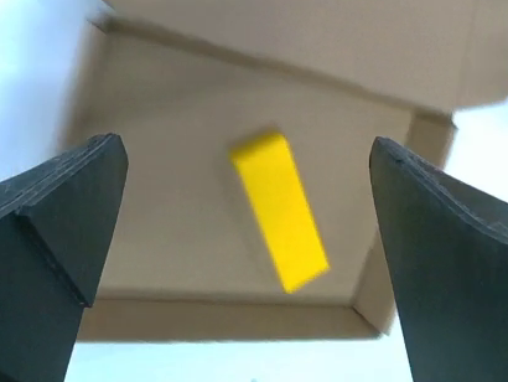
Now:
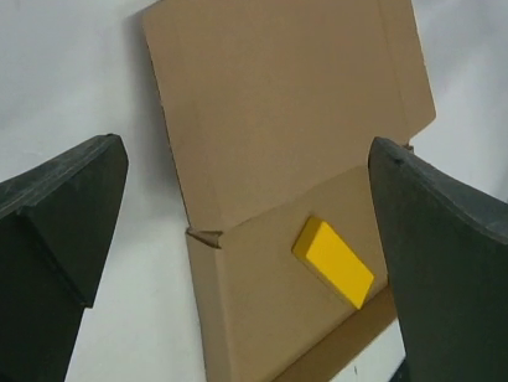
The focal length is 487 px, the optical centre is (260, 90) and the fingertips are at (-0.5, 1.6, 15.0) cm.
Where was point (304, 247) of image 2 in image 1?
[241, 151]
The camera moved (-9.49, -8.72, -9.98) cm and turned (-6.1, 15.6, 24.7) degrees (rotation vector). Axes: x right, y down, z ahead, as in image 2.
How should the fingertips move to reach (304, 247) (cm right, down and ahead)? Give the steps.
Match in image 1: (241, 151)
Lens distortion: small
With the camera's turn undone = (241, 151) rotated by (6.1, -15.6, -24.7) degrees = (126, 133)
Shift in x = 126 - 304 = -178 px
Pixels from centre = 126 - 260 = -134 px
Depth = (focal length * move right - pixels from centre * move ahead) / shift = (487 * (-9.49) - (-134) * (-9.98)) / (-178) = (-4621.63 - 1337.32) / (-178) = -5958.95 / (-178) = 33.5 cm
Right of the camera = (x - centre x) * depth / focal length = (304 - 260) * 33.5 / 487 = 3.0 cm
Down from the camera = (y - centre y) * depth / focal length = (247 - 90) * 33.5 / 487 = 10.8 cm
From the fingertips = (right, down, depth) - fingertips = (3.0, 10.8, 33.5) - (-0.5, 1.6, 15.0) = (3.5, 9.2, 18.5) cm
If I closed now, would that point be between the fingertips? no
